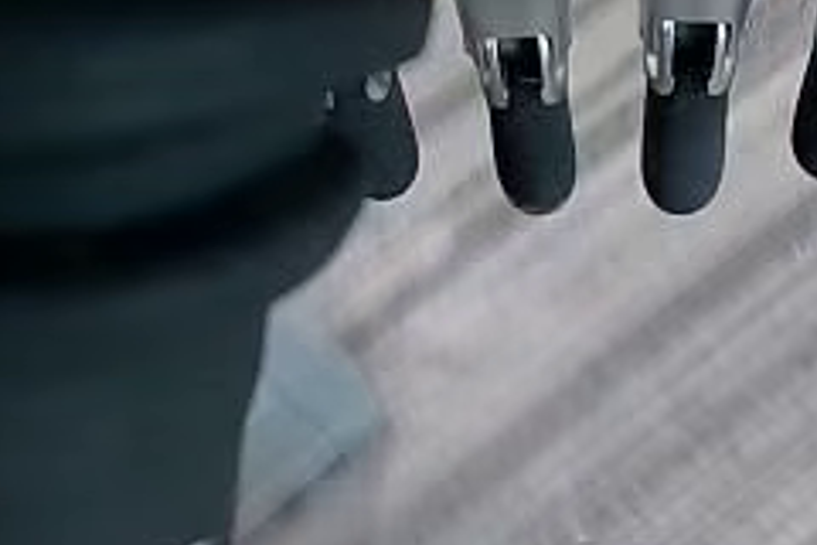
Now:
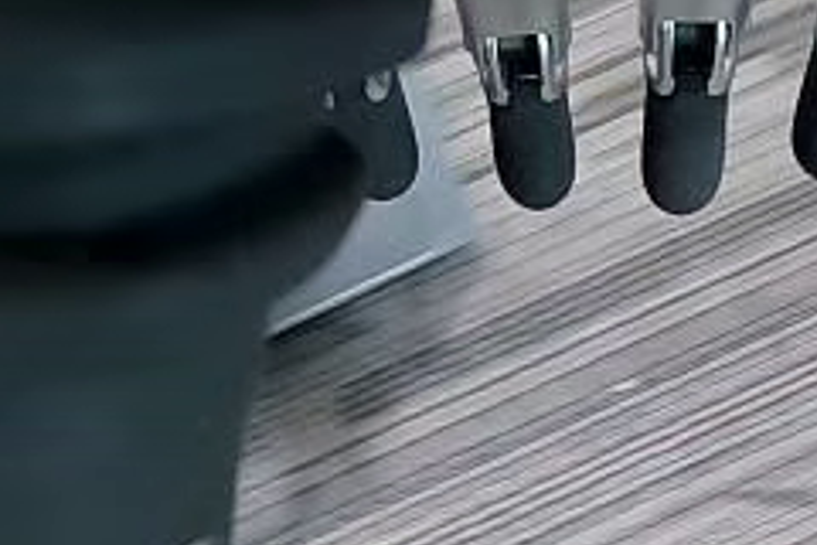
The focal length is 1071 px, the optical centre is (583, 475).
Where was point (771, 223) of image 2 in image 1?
[690, 324]
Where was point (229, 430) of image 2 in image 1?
on the gripper
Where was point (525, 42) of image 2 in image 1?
on the gripper
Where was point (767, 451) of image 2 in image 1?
out of view
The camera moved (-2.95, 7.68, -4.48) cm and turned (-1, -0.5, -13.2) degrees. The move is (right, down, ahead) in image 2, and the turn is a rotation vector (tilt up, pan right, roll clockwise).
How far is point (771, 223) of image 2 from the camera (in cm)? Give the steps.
Same point in image 1: (690, 324)
Lens distortion: small
With the camera's turn undone = (690, 324) rotated by (1, 0.5, 13.2) degrees = (734, 335)
Disparity in y = 335 - 223 = 112 px
Pixels from centre = 335 - 475 = -140 px
Depth = (focal length · move down - pixels from centre · move ahead) / disparity = (1071 · 7.68 - (-140) · (-4.48)) / 112 = (8225.28 - 627.2) / 112 = 7598.08 / 112 = 67.8 cm
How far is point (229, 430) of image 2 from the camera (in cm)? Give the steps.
Same point in image 1: it moves with the camera, so can't triangulate
Depth by eye ≈ 7.2 cm
